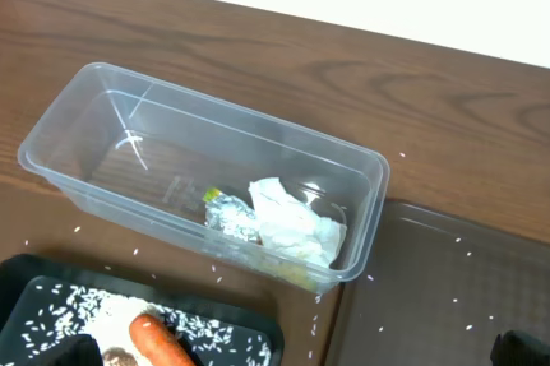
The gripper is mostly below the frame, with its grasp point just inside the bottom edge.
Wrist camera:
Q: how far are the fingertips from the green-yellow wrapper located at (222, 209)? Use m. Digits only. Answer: 0.346
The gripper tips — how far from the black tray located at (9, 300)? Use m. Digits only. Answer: 0.403
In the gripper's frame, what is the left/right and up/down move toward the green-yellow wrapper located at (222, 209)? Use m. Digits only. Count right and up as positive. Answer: [-0.079, -0.120]
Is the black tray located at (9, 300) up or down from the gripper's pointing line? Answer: down
